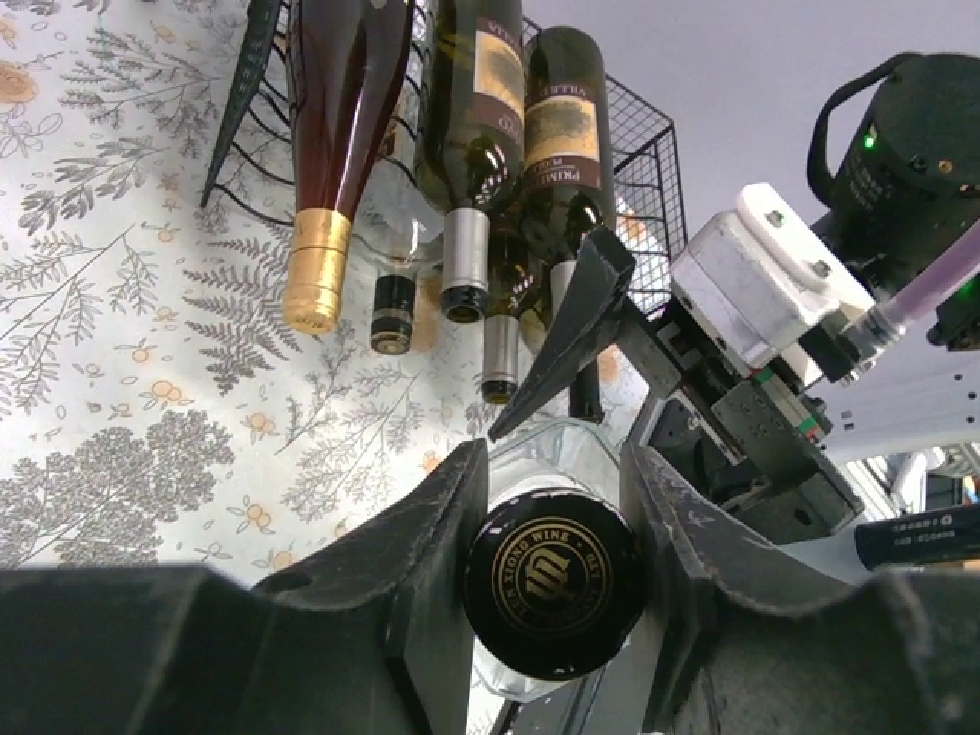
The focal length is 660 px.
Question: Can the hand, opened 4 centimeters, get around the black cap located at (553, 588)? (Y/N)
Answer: Y

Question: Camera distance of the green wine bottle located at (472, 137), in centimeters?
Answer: about 42.3 centimeters

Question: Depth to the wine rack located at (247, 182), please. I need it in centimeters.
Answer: about 49.3 centimeters

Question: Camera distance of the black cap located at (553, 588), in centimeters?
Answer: about 9.8 centimeters

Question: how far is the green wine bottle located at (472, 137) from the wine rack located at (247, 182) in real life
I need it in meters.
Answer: about 0.195 meters

